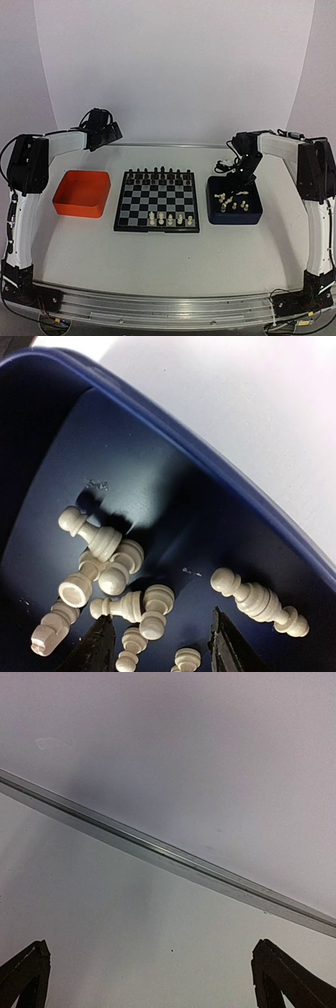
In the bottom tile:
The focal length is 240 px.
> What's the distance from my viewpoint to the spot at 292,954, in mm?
274 millimeters
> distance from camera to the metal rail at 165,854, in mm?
298 millimeters
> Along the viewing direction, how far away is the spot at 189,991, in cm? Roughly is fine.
21 centimeters
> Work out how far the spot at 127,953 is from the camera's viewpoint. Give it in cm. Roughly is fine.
21 centimeters
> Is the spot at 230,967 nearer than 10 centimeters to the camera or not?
no
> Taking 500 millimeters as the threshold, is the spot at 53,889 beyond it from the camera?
no
